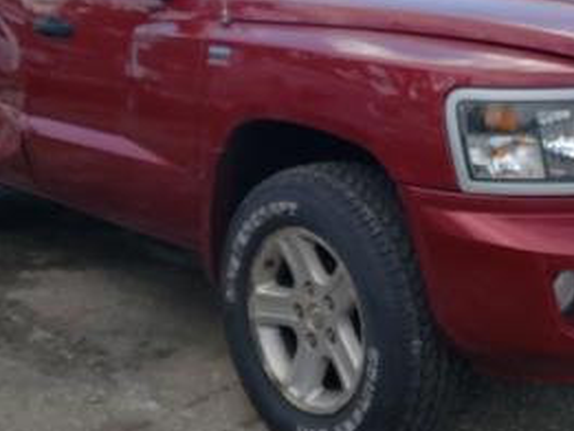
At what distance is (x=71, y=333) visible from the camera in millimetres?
4601

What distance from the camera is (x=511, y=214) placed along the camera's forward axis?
282 centimetres

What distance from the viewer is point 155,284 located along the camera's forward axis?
17.0ft

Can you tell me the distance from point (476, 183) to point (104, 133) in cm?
173

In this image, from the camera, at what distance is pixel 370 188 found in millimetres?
3179

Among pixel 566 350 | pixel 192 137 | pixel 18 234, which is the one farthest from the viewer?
pixel 18 234

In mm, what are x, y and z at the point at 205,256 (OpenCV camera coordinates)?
(-258, 128, 3849)

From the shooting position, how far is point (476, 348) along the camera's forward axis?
2.94m

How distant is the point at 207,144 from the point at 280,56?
460 mm

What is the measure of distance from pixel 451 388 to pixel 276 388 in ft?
1.90

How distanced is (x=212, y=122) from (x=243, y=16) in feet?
1.10

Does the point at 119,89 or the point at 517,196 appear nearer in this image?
the point at 517,196

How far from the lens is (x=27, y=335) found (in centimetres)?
458

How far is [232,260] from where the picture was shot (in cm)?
358

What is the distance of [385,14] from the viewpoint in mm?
3126

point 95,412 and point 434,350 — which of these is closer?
point 434,350

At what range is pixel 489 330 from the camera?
9.41 ft

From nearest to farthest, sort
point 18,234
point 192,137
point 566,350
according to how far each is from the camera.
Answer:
point 566,350 → point 192,137 → point 18,234

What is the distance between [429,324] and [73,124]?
71.1 inches

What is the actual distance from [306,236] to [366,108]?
46 centimetres

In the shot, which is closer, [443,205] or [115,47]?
[443,205]

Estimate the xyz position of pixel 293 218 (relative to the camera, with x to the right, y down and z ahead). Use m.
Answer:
(0.02, 0.01, 3.29)

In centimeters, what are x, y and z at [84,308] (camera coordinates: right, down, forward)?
(-81, 37, 489)
